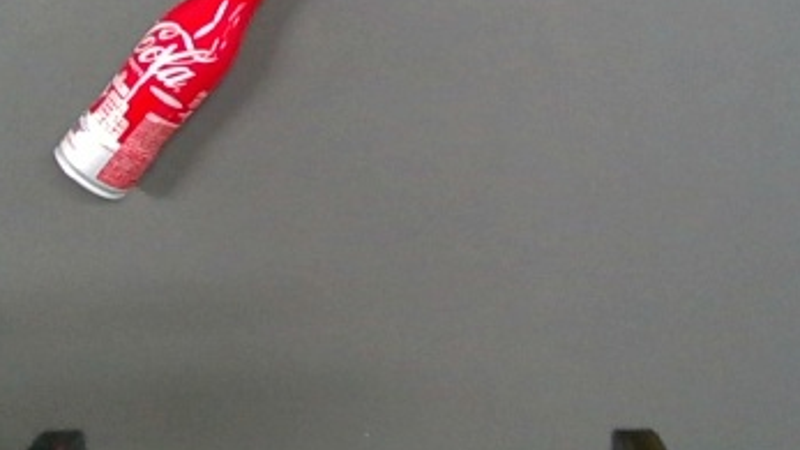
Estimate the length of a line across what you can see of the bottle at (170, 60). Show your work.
Actual size ≈ 5.0 cm
Opposite edges: (144, 39), (208, 92)
Apparent size = √((208 − 144)² + (92 − 39)²) = 83 px
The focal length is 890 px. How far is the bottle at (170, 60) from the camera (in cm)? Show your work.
Distance = focal length × actual size / apparent size = 890 × 5.0 / 83 = 53.6 cm
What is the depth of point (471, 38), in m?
0.586
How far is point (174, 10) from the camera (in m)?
0.548
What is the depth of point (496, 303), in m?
0.610
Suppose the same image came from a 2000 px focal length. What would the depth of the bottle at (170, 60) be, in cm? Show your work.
Distance = focal length × actual size / apparent size = 2000 × 5.0 / 83 = 120.5 cm
